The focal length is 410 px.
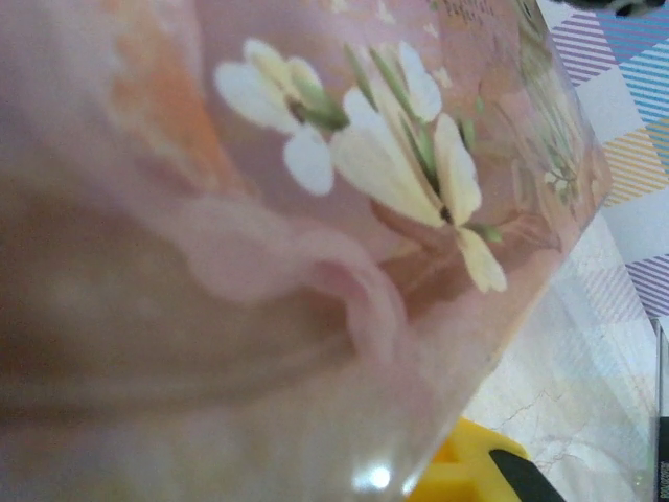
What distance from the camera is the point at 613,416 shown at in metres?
0.324

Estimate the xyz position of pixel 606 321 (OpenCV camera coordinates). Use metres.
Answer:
(0.271, 0.067, 0.396)

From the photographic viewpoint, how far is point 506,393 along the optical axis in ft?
0.706

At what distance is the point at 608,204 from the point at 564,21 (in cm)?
26.3

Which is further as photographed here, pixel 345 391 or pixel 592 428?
pixel 592 428

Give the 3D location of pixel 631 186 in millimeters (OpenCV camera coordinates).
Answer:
(424, -92, 567)

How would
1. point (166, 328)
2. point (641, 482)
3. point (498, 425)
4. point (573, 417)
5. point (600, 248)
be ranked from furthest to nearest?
point (600, 248), point (641, 482), point (573, 417), point (498, 425), point (166, 328)

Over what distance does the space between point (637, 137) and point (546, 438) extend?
504 mm

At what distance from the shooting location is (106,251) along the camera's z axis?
0.142 ft

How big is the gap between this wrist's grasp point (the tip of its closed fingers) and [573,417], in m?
0.249

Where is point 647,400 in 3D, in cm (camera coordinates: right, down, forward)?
(32.5, 15.0, 41.4)

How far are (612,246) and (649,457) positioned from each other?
26.5cm

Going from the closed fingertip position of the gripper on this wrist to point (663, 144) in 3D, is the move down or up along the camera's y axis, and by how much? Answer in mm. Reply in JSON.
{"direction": "up", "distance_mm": 177}

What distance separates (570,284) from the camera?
351 mm

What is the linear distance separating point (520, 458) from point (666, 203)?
2.157 ft

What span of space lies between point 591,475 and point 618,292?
0.927 feet

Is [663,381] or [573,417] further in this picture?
[663,381]

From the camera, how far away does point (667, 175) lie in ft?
1.777

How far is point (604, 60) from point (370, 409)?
671 mm

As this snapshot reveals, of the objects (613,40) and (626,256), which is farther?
(626,256)

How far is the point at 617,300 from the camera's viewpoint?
0.451 metres

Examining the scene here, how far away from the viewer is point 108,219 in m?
0.044

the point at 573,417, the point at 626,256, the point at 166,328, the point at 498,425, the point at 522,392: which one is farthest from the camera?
the point at 626,256

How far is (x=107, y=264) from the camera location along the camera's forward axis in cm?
4.3

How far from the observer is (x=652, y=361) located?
483 millimetres

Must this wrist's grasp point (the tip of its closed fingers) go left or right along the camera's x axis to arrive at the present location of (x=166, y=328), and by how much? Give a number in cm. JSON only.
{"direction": "left", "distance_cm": 1.8}

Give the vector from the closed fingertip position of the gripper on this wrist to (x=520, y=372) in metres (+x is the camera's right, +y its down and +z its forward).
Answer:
(0.109, 0.034, 0.142)
